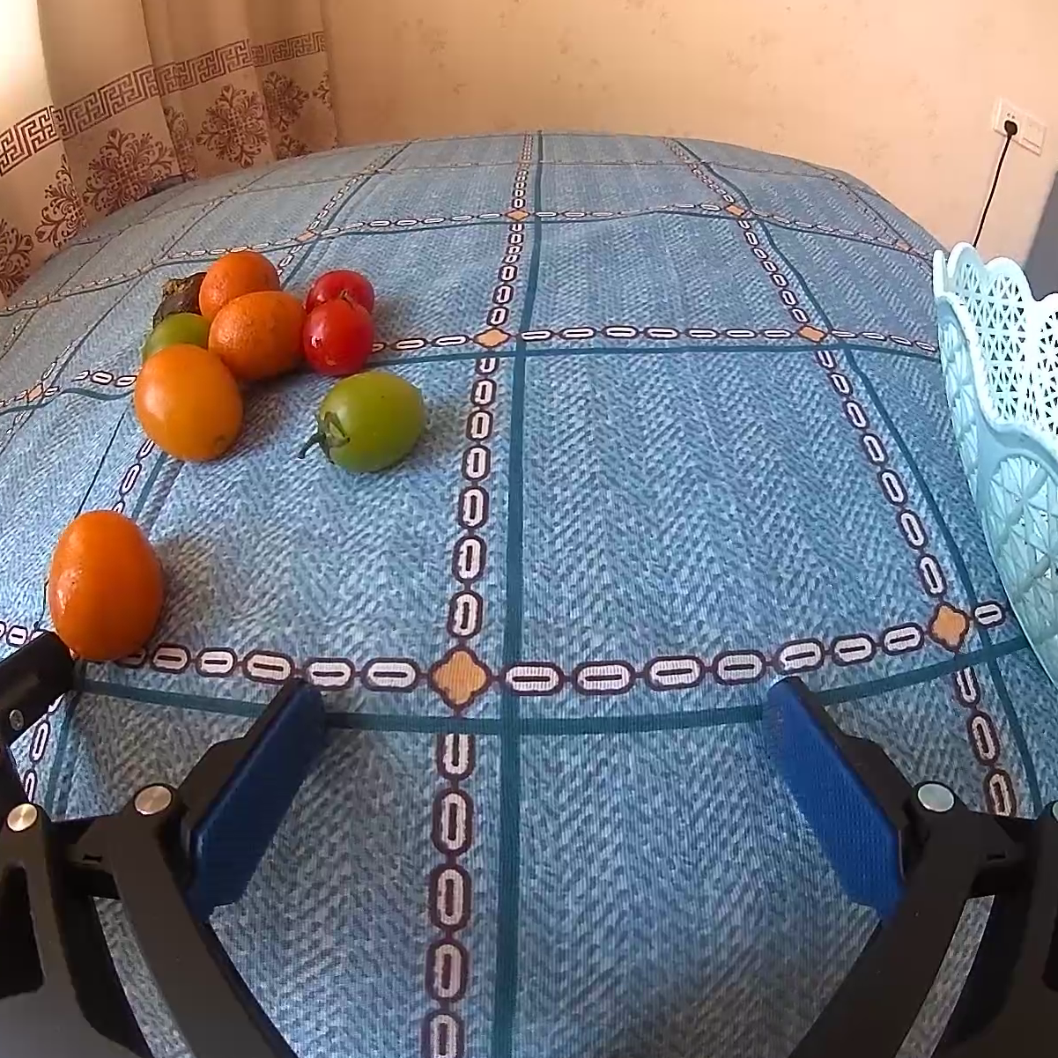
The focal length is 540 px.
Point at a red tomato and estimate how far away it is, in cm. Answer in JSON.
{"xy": [336, 328], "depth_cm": 16.8}
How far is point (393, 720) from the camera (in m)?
0.110
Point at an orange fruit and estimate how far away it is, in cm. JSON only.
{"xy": [106, 573], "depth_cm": 10.3}
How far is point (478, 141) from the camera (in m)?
0.404
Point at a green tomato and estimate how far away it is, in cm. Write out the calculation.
Location: (370, 415)
Edges: (349, 471), (390, 372)
Apparent size = sqrt((390 - 349)^2 + (471 - 372)^2) = 107 px
True size: about 3.0 cm
Distance from the camera = focal length * true size / apparent size = 540 * 3.0 / 107 = 15.1 cm
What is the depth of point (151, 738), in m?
0.103
